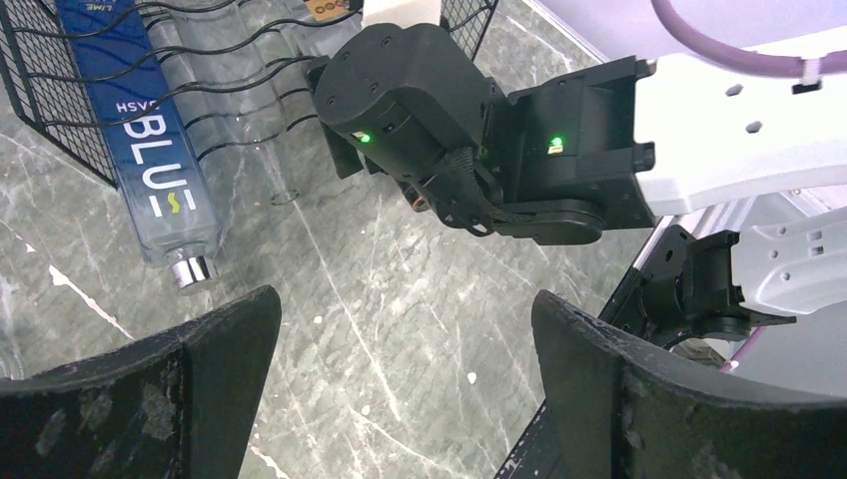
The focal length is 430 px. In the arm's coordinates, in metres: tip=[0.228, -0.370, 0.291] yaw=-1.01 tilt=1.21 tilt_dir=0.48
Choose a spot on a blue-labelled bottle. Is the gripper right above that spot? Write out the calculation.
Blue-labelled bottle: pixel (150, 150)
Going straight down, the gripper lands at: (353, 349)
Offset right in the image ≈ -0.178 m
Offset up in the image ≈ 0.146 m
Image right, in the arm's axes = (cos(yaw), sin(yaw)) = (cos(-1.01), sin(-1.01)) = (0.532, -0.847)
Image up, in the arm's axes = (-sin(yaw), cos(yaw)) = (0.847, 0.532)
Move = offset right × image right + offset up × image up = -0.178 × (0.532, -0.847) + 0.146 × (0.847, 0.532) = (0.029, 0.228) m
Goal = tip + move = (0.228, -0.370) + (0.029, 0.228) = (0.257, -0.142) m
Distance to move = √(0.029² + 0.228²) = 0.230 m
Lined up (within 0.02 m)? 0.230 ≥ 0.02, so no
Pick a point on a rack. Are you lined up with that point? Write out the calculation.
Rack: pixel (50, 90)
Going straight down, the gripper lands at: (353, 349)
Offset right in the image ≈ -0.255 m
Offset up in the image ≈ 0.185 m
Image right, in the arm's axes = (cos(yaw), sin(yaw)) = (cos(-1.01), sin(-1.01)) = (0.532, -0.847)
Image up, in the arm's axes = (-sin(yaw), cos(yaw)) = (0.847, 0.532)
Move = offset right × image right + offset up × image up = -0.255 × (0.532, -0.847) + 0.185 × (0.847, 0.532) = (0.021, 0.314) m
Goal = tip + move = (0.228, -0.370) + (0.021, 0.314) = (0.249, -0.056) m
Distance to move = √(0.021² + 0.314²) = 0.315 m
Lined up (within 0.02 m)? 0.315 ≥ 0.02, so no
